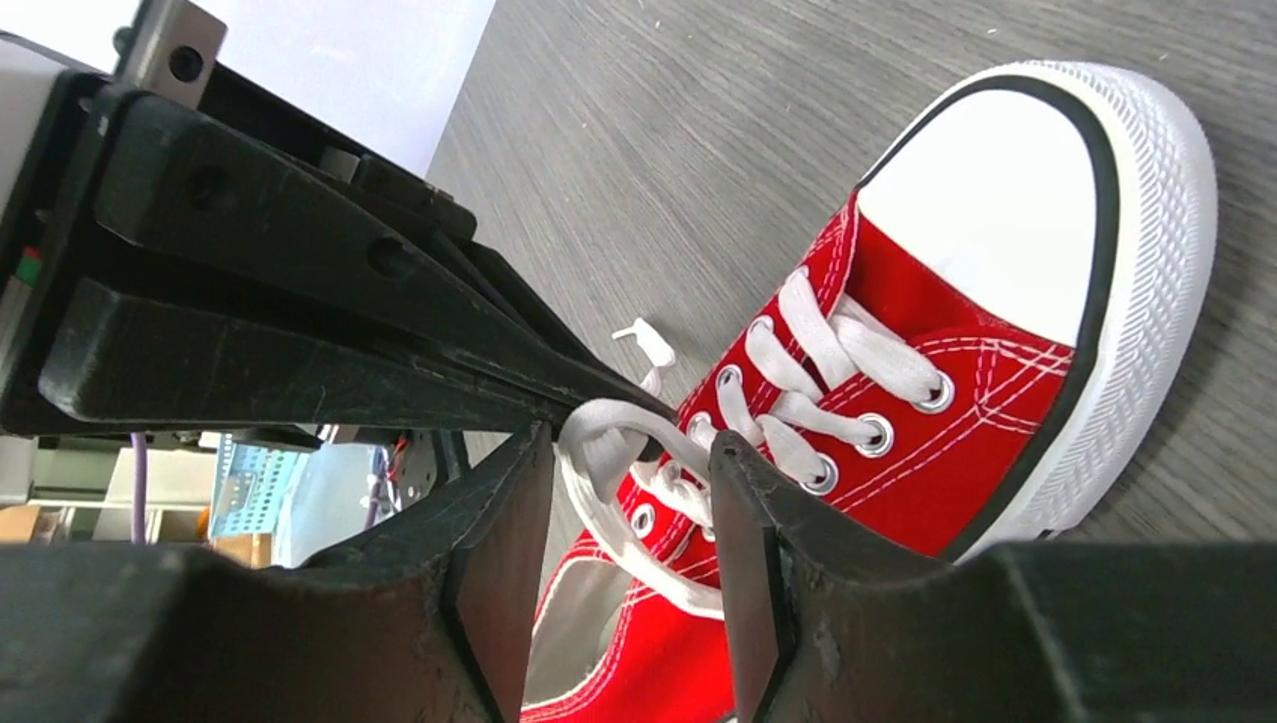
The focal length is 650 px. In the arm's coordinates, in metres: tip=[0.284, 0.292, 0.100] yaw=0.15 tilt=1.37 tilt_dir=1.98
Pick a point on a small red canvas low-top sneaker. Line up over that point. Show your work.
Small red canvas low-top sneaker: at (941, 377)
Where the gripper would land: (853, 480)
Offset right in the image: about 0.053 m
Offset up in the image: about 0.010 m
Image right, in the arm's axes = (cos(yaw), sin(yaw)) = (cos(0.15), sin(0.15)) = (0.989, 0.149)
Image up, in the arm's axes = (-sin(yaw), cos(yaw)) = (-0.149, 0.989)
Move = offset right * image right + offset up * image up = 0.053 * (0.989, 0.149) + 0.010 * (-0.149, 0.989) = (0.051, 0.018) m
Target = tip + move = (0.284, 0.292) + (0.051, 0.018) = (0.335, 0.310) m
Distance to move = sqrt(0.051^2 + 0.018^2) = 0.054 m
Lined up already (within 0.02 m)? 0.054 >= 0.02, so no
